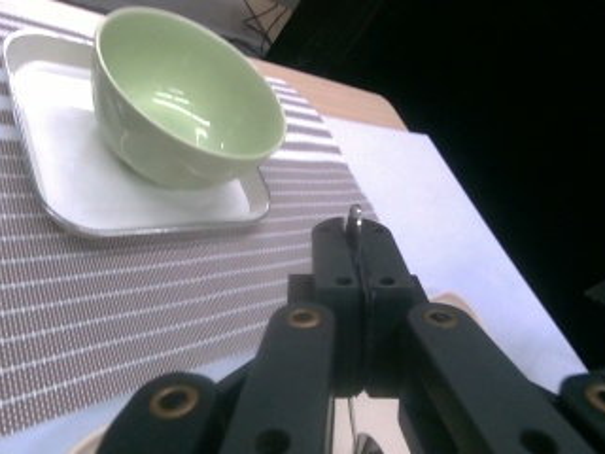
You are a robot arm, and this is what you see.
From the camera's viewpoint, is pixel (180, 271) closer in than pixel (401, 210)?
yes
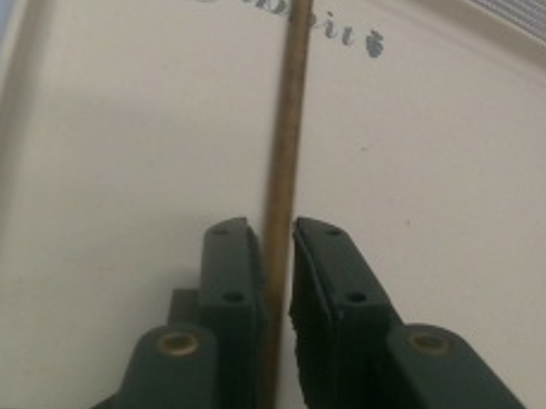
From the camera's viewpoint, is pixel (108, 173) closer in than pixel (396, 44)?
yes
